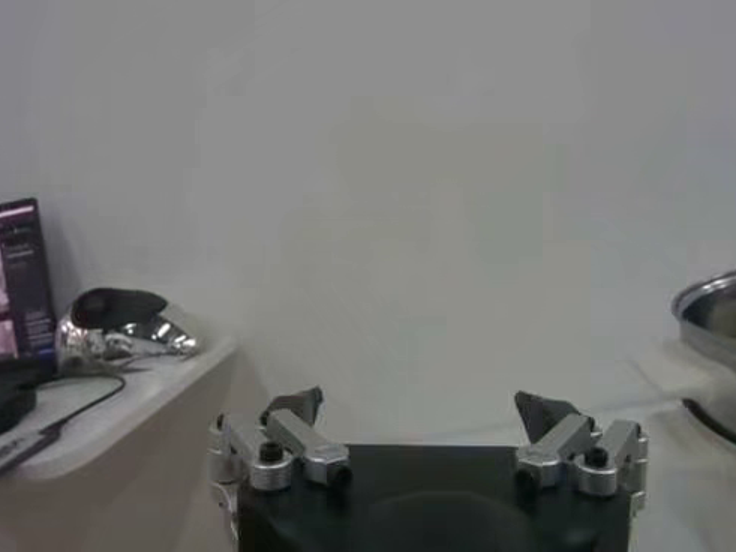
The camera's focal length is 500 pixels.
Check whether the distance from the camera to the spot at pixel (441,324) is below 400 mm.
nope
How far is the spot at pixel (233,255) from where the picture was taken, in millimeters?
It's 738 mm away.
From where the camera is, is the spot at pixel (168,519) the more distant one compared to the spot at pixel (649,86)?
yep
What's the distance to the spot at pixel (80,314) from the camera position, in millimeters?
Roughly 693 mm from the viewpoint.
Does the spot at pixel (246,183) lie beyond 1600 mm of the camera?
nope
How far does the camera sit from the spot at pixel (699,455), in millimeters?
321 mm.
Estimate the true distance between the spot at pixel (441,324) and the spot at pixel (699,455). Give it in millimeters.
Somewhere around 404 mm.
